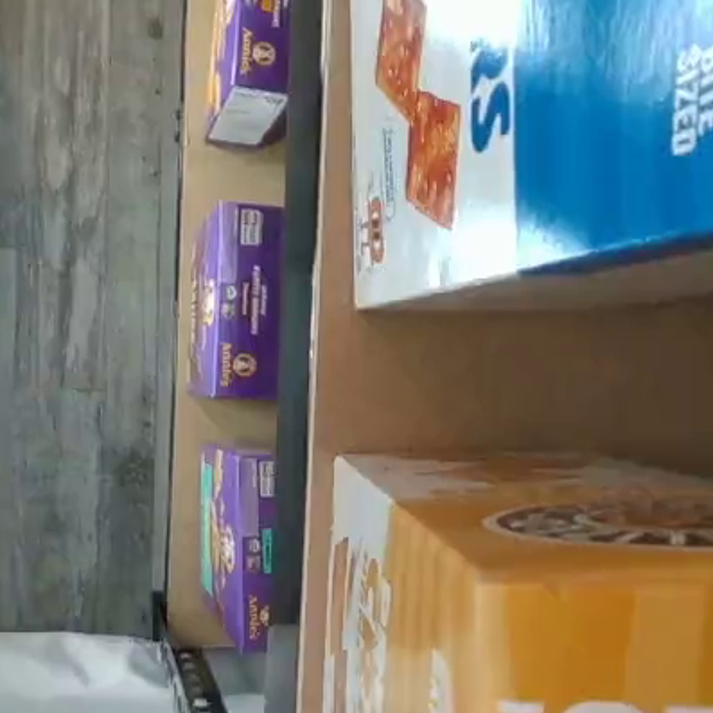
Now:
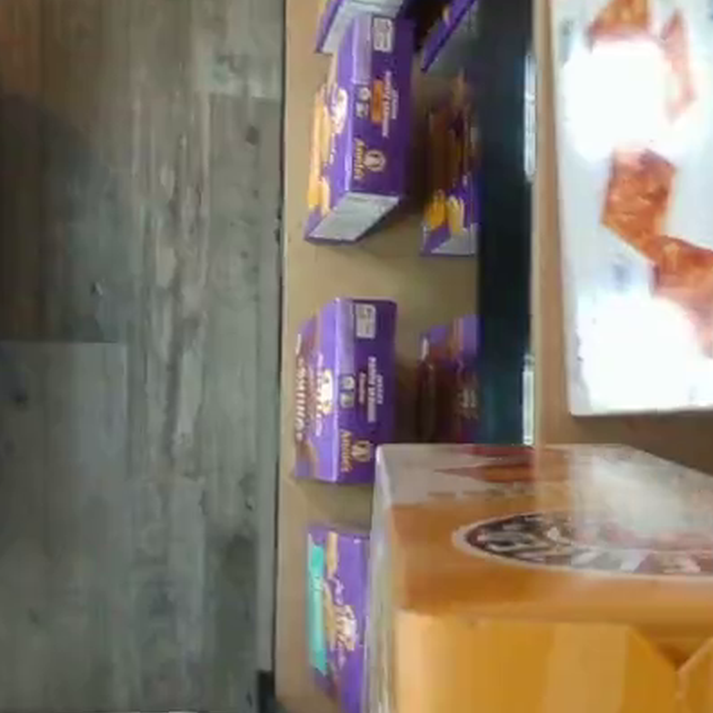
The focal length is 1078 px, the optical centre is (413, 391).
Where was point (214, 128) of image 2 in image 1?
[114, 20]
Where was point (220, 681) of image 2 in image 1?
[112, 601]
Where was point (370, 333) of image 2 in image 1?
[255, 240]
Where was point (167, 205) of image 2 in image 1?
[62, 102]
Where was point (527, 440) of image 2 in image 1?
[313, 337]
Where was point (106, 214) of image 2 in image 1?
out of view
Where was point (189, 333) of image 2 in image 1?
[84, 239]
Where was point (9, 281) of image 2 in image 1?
out of view
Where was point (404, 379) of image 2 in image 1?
hidden
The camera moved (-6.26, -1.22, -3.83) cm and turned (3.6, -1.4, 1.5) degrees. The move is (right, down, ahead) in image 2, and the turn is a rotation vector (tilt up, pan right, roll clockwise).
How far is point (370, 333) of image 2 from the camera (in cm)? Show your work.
Same point in image 1: (255, 240)
Lens distortion: small
Corrected for the turn = (255, 240) rotated by (-3.6, 1.4, -1.5) degrees = (280, 313)
Parallax in x = 280 − 370 = -90 px
Pixels from centre = 280 − 413 = -133 px
Depth = (focal length × move right − pixels from centre × move ahead) ÷ parallax = (1078 × (-6.26) − (-133) × (-3.83)) ÷ (-90) = (-6748.28 − 509.39) ÷ (-90) = -7257.67 ÷ (-90) = 80.6 cm
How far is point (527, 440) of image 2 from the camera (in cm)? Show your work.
Same point in image 1: (313, 337)
Lens distortion: small
Corrected for the turn = (313, 337) rotated by (-3.6, 1.4, -1.5) degrees = (339, 407)
Parallax in x = 339 − 527 = -188 px
Pixels from centre = 339 − 413 = -74 px
Depth = (focal length × move right − pixels from centre × move ahead) ÷ parallax = (1078 × (-6.26) − (-74) × (-3.83)) ÷ (-188) = (-6748.28 − 283.42) ÷ (-188) = -7031.7 ÷ (-188) = 37.4 cm
